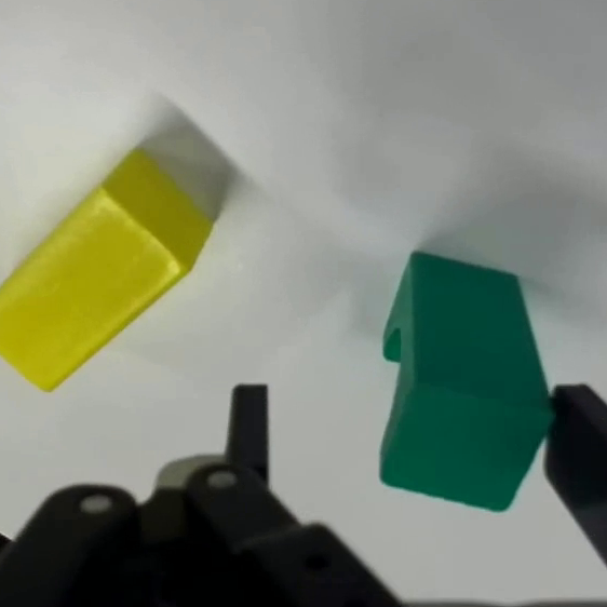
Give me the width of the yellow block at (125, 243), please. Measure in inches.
Around 1.1 inches across.
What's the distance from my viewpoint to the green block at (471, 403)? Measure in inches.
Roughly 6.4 inches from the viewpoint.
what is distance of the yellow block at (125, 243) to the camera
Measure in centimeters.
I'd say 18.8 centimeters.
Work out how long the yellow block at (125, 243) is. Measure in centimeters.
Looks like 6.4 centimeters.
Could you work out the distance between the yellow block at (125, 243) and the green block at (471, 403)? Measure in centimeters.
My estimate is 8.7 centimeters.
